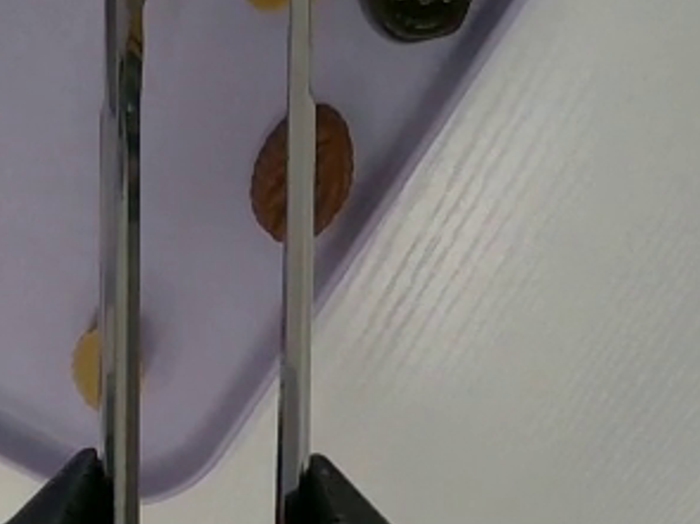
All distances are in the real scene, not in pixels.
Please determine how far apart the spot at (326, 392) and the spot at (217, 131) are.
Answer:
8.2 centimetres.
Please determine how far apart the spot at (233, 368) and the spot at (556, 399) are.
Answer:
9.6 centimetres.
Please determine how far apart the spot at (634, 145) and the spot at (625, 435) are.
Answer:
8.7 centimetres.
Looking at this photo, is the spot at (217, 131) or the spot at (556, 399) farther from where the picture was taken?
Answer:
The spot at (556, 399).
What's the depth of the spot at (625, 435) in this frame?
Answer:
28.8 centimetres.
